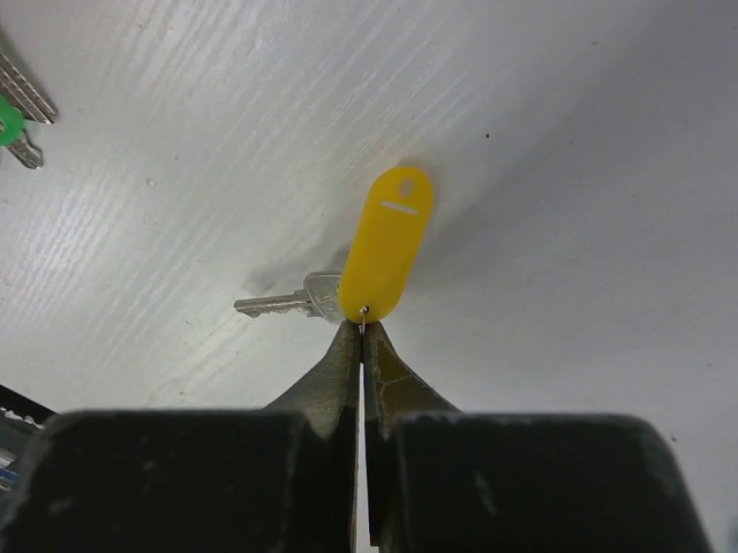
Q1. From where the camera is, is the spot at (347, 418) the more distant one compared to the spot at (464, 60)?
A1. Nope

Q2. What distance is there between the spot at (490, 430) and the spot at (127, 68)? Roughly is fine.
A2. About 5 inches

Q3. Figure out whether the spot at (490, 430) or the spot at (98, 379) is nearer the camera.
A3. The spot at (490, 430)

Q4. Find the distance between the spot at (126, 393) and the camera. Roughly is fine.
A4. About 8 inches

Q5. What is the depth value of the spot at (58, 212)? Roughly is fine.
A5. About 6 inches

Q6. I'm wondering how far the spot at (464, 60) is from the spot at (98, 379). Roughly is fine.
A6. About 8 inches

